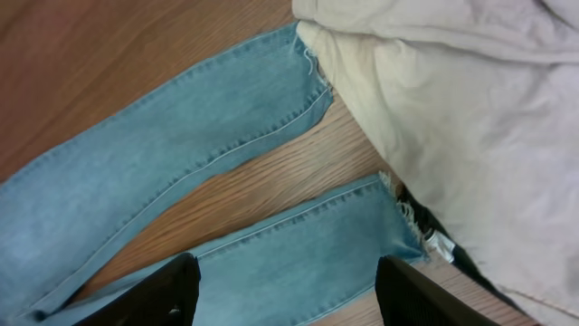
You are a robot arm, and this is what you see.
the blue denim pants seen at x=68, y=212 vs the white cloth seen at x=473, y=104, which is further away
the blue denim pants
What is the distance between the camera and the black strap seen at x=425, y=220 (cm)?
approx. 34.7cm
